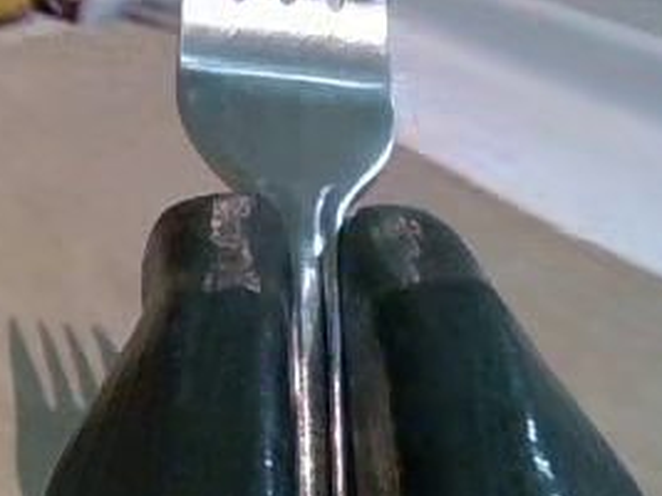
From the camera, how far is pixel column 650, row 261? Roughly is fine. Tell me briefly.
Somewhere near 327mm.
Which has the larger distance to the camera, pixel column 75, row 73 or pixel column 370, row 281? Tell me briefly.
The farther one is pixel column 75, row 73.
Give the depth of pixel column 313, row 281 relative to the camera. Roughly is fine. Tell me briefly.
Approximately 95mm.
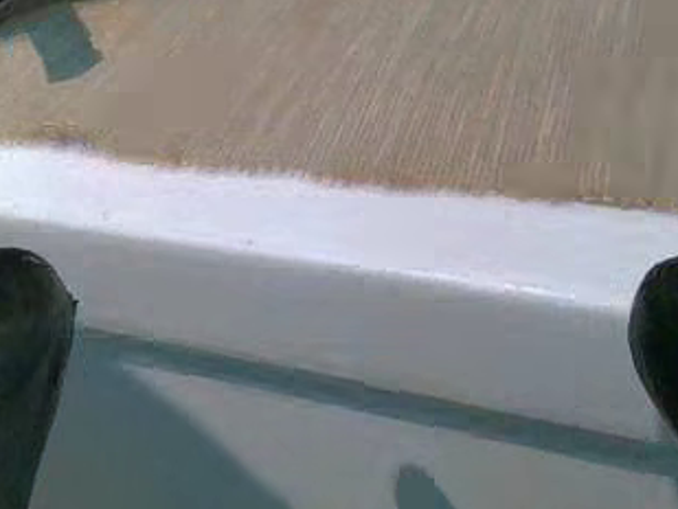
From the camera, how far is pixel column 69, row 181? Roughly is fine. Tell me briefly.
Somewhere near 191mm.
Which has the larger distance to the camera, pixel column 472, row 34 or pixel column 532, row 308? Tell me briefly.
The farther one is pixel column 472, row 34.
Give the depth of pixel column 492, row 472 relative to the camera. Roughly is fine. Tell me briefly.
Approximately 202mm.
